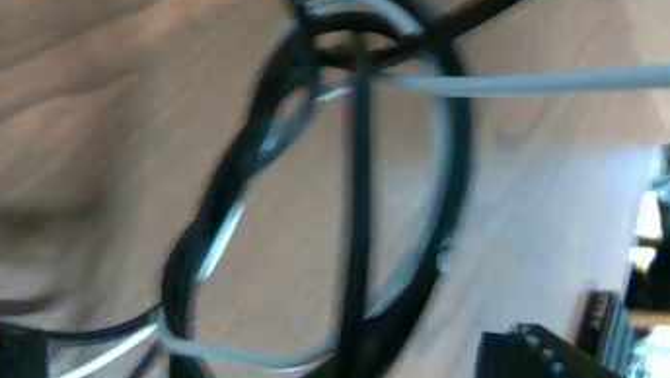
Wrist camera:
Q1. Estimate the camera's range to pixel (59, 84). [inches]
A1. About 8.2 in

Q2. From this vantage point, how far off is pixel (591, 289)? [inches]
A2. About 23.4 in

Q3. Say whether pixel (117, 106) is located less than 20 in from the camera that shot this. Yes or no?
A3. Yes

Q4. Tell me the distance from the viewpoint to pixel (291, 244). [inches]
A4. About 11.6 in

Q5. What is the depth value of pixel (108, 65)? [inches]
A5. About 8.8 in

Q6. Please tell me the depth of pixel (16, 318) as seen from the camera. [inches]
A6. About 7.6 in

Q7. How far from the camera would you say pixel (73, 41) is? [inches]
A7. About 8.4 in

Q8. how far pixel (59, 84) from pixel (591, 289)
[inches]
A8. About 20.3 in

